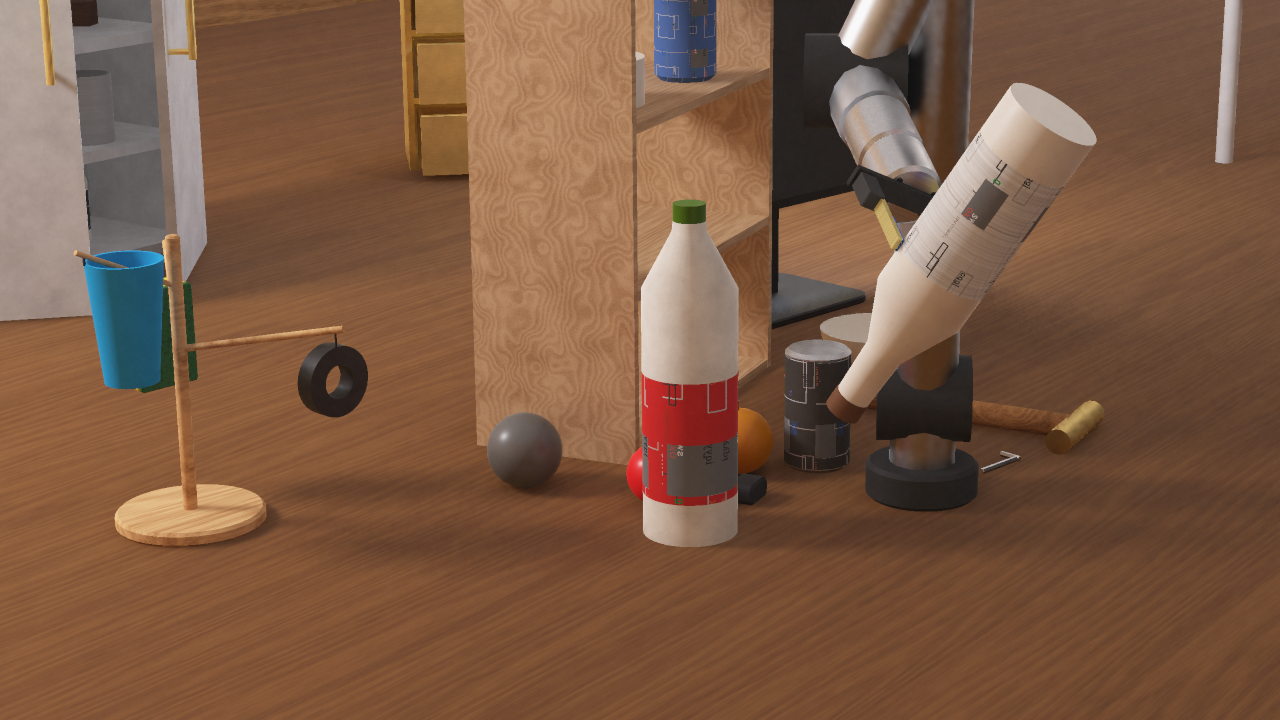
Looking through the camera, the cup at 128,316 is about 204 centimetres away.
From the camera, point 974,381 is more distant than the bottle at 689,388 by 53 centimetres.
The distance between the camera and point 968,415 comes out to 216 centimetres.
Relative to the camera, point 744,261 sits at a depth of 263 centimetres.
The distance between the lens and point 503,618 is 194 centimetres.
